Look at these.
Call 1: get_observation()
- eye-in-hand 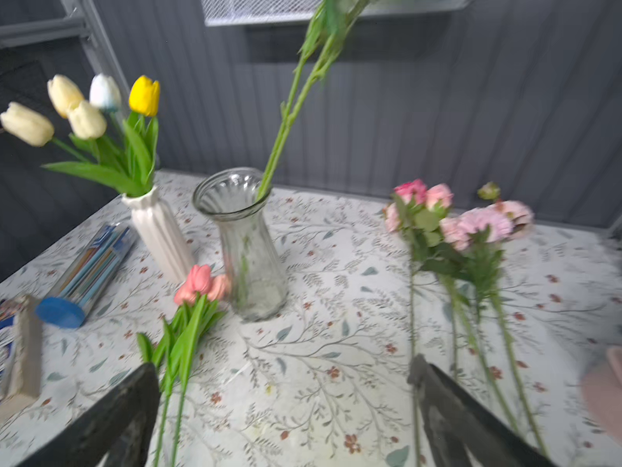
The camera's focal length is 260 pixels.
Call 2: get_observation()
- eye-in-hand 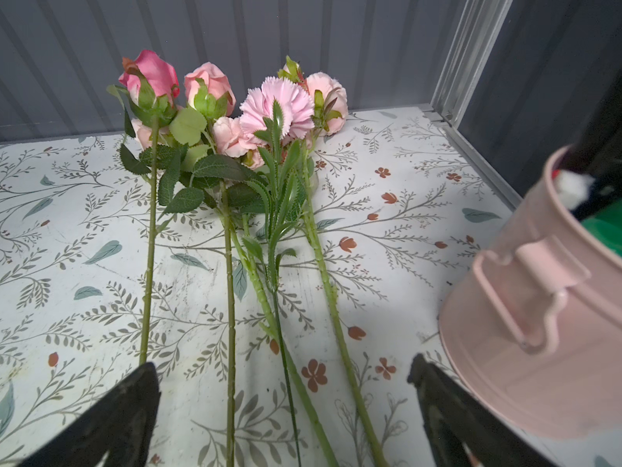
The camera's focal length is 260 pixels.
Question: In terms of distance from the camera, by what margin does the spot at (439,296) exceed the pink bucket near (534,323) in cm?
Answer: 9.0 cm.

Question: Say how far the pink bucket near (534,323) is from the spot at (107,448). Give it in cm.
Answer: 15.8 cm.

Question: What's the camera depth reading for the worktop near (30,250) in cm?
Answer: 22.0 cm.

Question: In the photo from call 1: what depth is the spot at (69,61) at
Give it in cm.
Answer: 57.1 cm.

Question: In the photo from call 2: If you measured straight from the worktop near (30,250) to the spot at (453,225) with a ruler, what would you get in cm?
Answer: 39.2 cm.

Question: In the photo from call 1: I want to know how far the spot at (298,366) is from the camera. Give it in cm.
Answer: 37.6 cm.

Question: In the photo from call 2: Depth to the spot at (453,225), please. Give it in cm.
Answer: 25.6 cm.

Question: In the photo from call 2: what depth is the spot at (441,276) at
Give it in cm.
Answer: 22.0 cm.

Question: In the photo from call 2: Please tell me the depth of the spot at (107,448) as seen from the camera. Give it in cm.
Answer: 6.6 cm.

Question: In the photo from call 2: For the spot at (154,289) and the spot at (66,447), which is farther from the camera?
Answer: The spot at (154,289).

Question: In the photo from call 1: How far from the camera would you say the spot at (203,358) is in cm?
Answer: 38.5 cm.

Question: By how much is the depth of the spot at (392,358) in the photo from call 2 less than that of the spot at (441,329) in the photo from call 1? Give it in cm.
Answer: 23.4 cm.

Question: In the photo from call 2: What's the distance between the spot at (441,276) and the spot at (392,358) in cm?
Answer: 8.0 cm.

